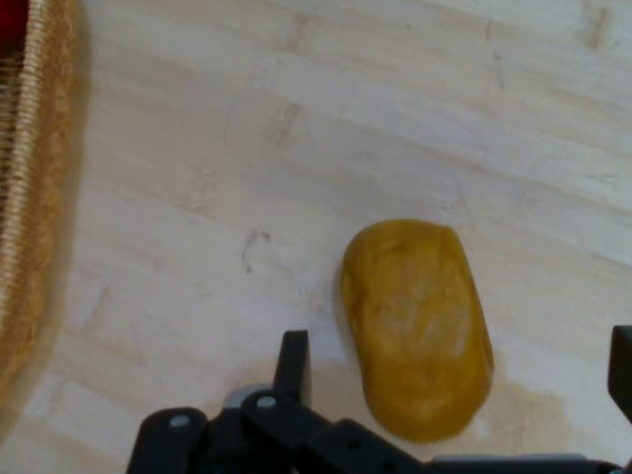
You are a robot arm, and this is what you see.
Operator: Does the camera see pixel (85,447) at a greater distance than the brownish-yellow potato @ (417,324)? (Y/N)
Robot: Y
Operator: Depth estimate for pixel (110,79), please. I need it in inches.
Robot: approx. 14.6 inches
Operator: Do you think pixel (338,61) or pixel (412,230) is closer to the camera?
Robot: pixel (412,230)
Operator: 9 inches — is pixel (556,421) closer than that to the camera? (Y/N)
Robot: N
